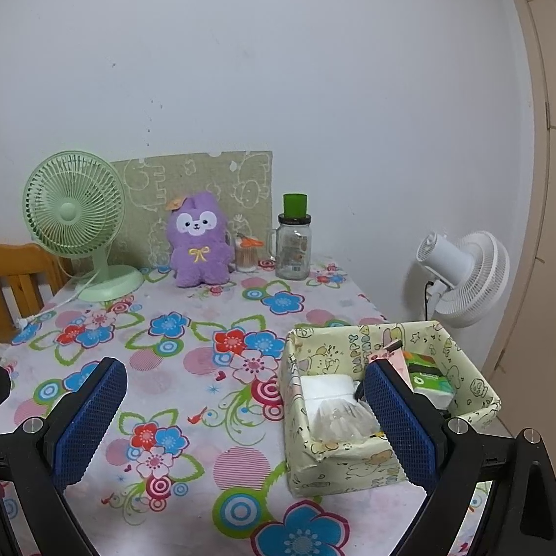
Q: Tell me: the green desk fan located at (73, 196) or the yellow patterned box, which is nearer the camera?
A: The yellow patterned box.
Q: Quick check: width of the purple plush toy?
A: About 0.12 m.
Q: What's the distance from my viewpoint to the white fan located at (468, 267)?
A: About 0.65 m.
